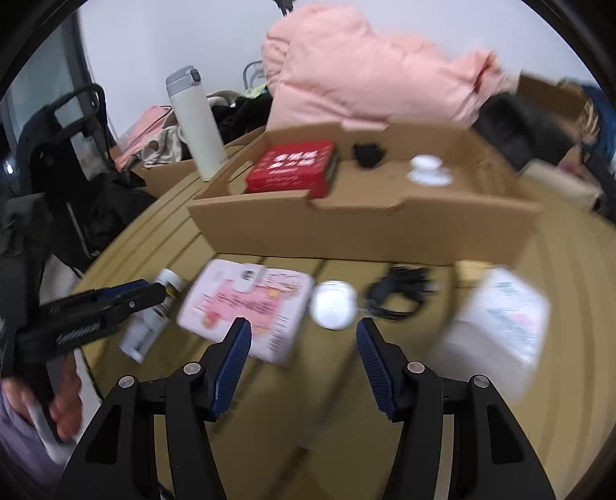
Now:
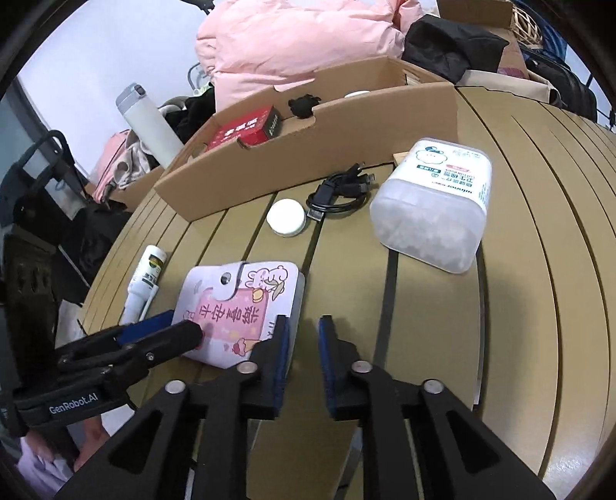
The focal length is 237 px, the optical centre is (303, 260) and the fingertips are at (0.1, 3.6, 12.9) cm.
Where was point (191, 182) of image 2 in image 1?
[232, 216]
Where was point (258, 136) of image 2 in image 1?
[316, 180]
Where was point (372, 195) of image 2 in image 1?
[427, 303]
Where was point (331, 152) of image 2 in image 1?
[400, 243]
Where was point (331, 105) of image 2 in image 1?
[421, 196]
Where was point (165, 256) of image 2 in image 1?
[182, 284]
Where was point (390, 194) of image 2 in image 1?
[461, 341]
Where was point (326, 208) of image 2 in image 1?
[381, 312]
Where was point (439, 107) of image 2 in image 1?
[517, 229]
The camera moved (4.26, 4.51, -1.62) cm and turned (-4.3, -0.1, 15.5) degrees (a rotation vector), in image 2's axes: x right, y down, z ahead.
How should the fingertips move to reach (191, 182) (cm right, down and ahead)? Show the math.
In image 1: (232, 216)
Lens distortion: too large to triangulate
Depth by eye ~ 21.1 cm
Right of the camera ~ -11.3 cm
Down from the camera ~ -7.9 cm
From the fingertips = (right, down, depth) - fingertips = (-11.3, -7.9, 21.1) - (0.1, 3.6, 12.9) = (-11.4, -11.5, 8.2) cm
Would closing now pinch that exact spot? no
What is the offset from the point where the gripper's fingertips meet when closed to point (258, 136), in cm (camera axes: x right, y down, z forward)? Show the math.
In image 1: (316, 180)
Lens distortion: too large to triangulate
Depth by eye ~ 26.2 cm
Right of the camera ~ -5.6 cm
Down from the camera ~ -15.3 cm
From the fingertips = (right, down, depth) - fingertips = (-5.6, -15.3, 26.2) - (0.1, 3.6, 12.9) = (-5.7, -18.9, 13.3) cm
Would closing now pinch that exact spot? no
